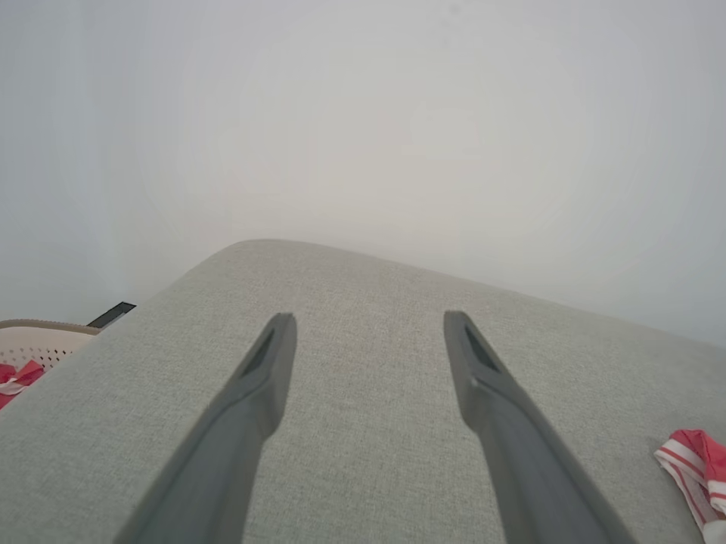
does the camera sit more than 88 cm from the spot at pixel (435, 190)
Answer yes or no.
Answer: no
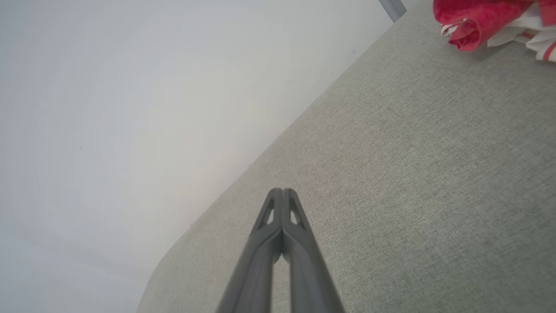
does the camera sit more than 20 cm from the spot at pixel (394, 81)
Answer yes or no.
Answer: yes
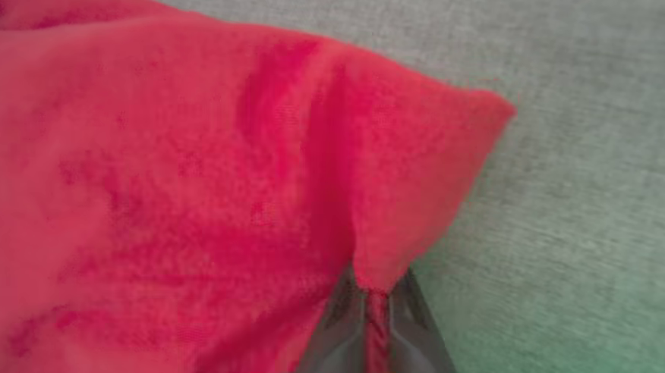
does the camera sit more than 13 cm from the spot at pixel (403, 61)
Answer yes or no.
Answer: no
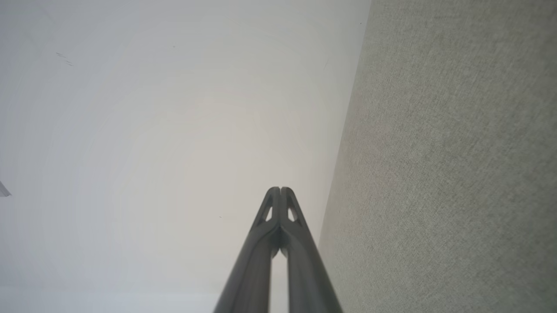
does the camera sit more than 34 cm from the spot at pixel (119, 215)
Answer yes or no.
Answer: yes
